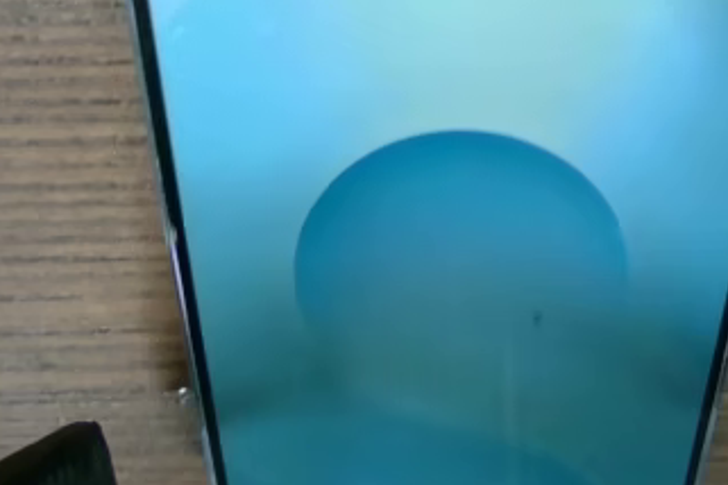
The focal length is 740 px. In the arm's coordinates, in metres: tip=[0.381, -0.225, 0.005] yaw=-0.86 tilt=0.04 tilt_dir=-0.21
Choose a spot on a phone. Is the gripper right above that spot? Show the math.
Phone: at (470, 60)
Spot straight below the gripper: (466, 428)
Offset right in the picture ~ 0.000 m
Offset up in the picture ~ 0.051 m
Picture right, in the arm's axes = (cos(yaw), sin(yaw)) = (cos(-0.86), sin(-0.86)) = (0.652, -0.758)
Picture up, in the arm's axes = (-sin(yaw), cos(yaw)) = (0.758, 0.652)
Move = offset right * picture right + offset up * picture up = 0.000 * (0.652, -0.758) + 0.051 * (0.758, 0.652) = (0.039, 0.033) m
New position = tip + move = (0.381, -0.225) + (0.039, 0.033) = (0.420, -0.192) m
Distance to move = sqrt(0.039**2 + 0.033**2) = 0.051 m
Lined up (within 0.02 m)? 0.051 >= 0.02, so no
